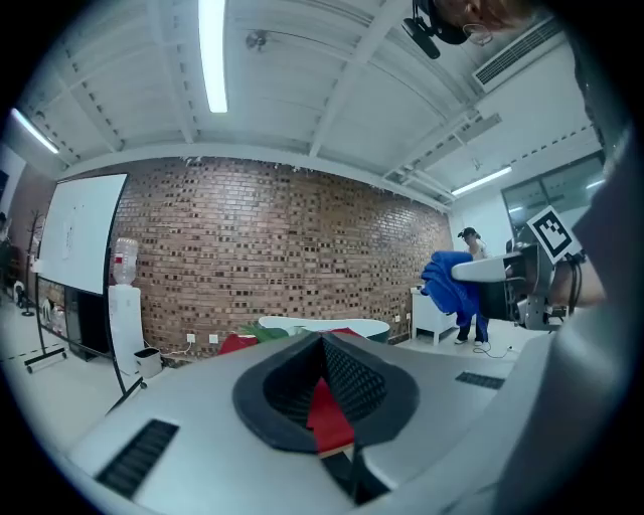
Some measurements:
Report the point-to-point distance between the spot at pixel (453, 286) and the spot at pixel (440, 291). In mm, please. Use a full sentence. The direct distance between the spot at pixel (453, 286) and the spot at pixel (440, 291) works out to 31 mm.
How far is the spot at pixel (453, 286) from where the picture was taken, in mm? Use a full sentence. The distance from the camera to the spot at pixel (453, 286) is 207 mm.
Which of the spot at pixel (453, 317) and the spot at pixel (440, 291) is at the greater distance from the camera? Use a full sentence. Comparing how far the spot at pixel (453, 317) and the spot at pixel (440, 291) are from the camera, the farther is the spot at pixel (453, 317).
